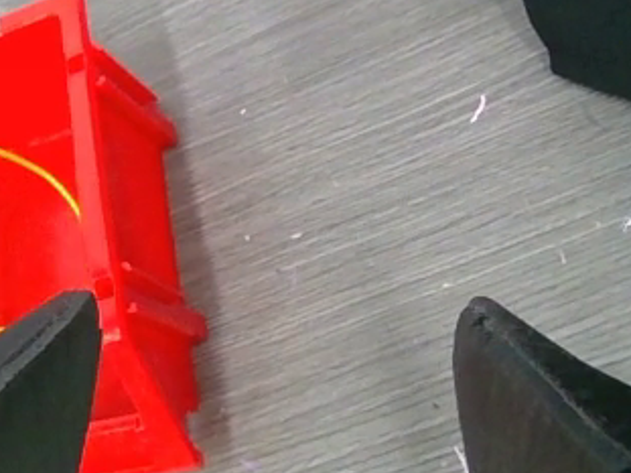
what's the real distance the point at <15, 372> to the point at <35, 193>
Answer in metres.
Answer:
approx 0.314 metres
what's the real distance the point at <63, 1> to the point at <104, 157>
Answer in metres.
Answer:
approx 0.068 metres
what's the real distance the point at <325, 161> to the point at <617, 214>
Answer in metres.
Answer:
approx 0.116 metres
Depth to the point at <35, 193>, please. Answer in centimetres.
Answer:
40.4 centimetres from the camera.
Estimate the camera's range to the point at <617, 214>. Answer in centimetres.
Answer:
Approximately 32.0 centimetres.
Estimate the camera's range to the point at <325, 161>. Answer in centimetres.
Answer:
36.3 centimetres, roughly.
